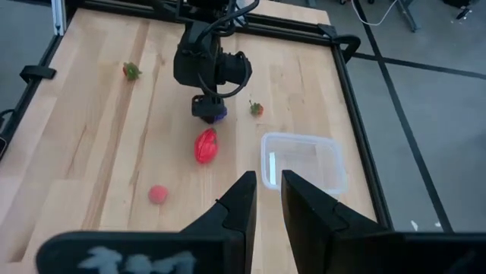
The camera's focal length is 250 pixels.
Input: Between the ball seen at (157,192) and the image centre, which has the smaller pixel x-coordinate, the object or the centre?
[A] the object [B] the centre
Output: [A]
Input: If you scatter-plot the objects' pixel coordinates on matplotlib's default y-up axes without inverting them, which of the ball or the red tomato seen at (206,141) is plotted lower?
[A] the red tomato [B] the ball
Output: [A]
